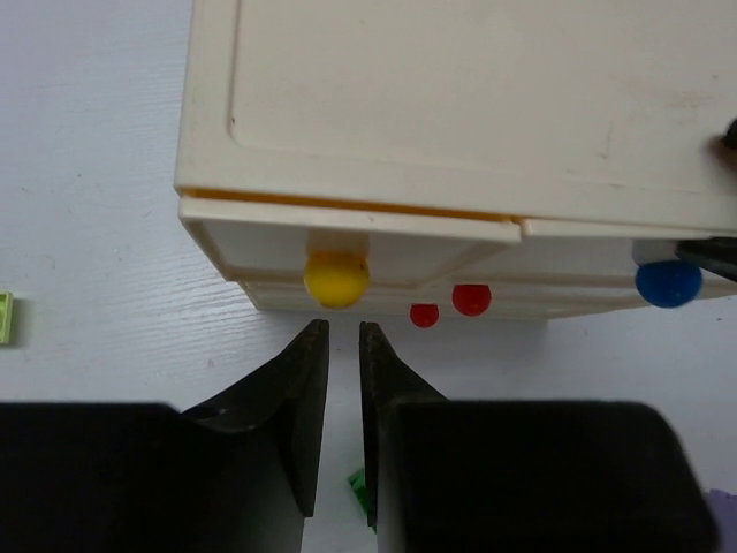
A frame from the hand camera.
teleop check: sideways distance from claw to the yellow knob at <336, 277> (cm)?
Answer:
Left 0.1 cm
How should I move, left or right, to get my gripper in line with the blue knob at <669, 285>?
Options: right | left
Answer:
right
